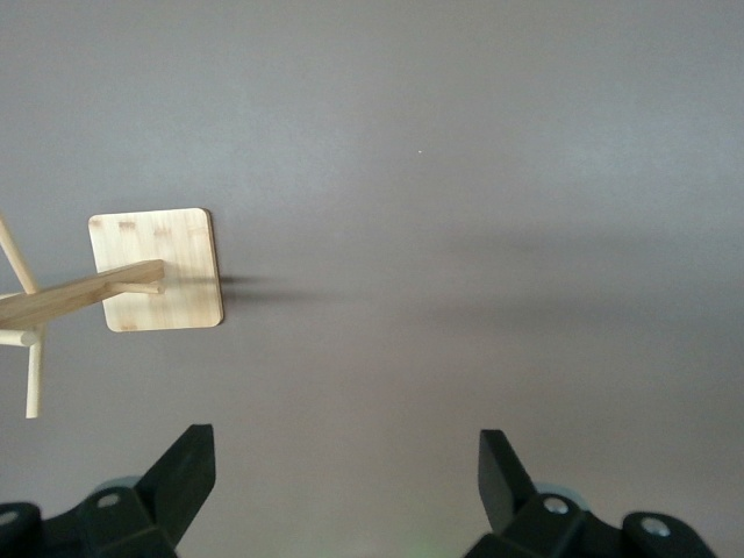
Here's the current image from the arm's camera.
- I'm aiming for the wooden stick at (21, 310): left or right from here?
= left
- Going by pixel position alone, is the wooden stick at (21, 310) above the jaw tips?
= yes
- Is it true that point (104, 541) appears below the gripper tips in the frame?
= yes
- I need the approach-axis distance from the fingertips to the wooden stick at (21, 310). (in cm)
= 19.8
